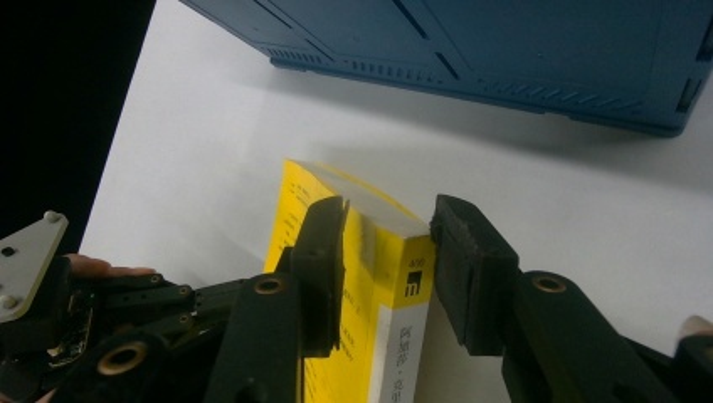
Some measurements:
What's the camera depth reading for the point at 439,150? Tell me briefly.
Close to 7.6 in.
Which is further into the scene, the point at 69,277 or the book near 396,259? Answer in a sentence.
I'd go with the point at 69,277.
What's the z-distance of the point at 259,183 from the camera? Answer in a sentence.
It's 10.8 in away.
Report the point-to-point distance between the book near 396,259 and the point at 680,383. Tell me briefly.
Estimated: 2.4 in.
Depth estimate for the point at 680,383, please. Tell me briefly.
2.2 in from the camera.
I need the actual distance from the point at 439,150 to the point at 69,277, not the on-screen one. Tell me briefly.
Somewhere around 9.0 in.
